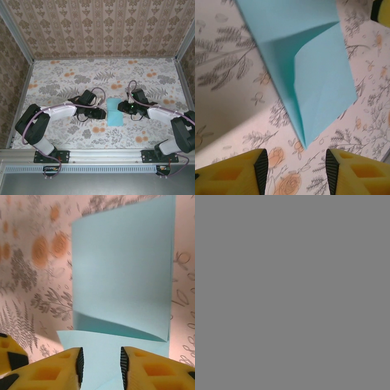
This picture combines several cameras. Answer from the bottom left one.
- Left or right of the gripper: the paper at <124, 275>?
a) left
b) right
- b)
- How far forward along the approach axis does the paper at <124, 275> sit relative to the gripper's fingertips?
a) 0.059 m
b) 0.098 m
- a)
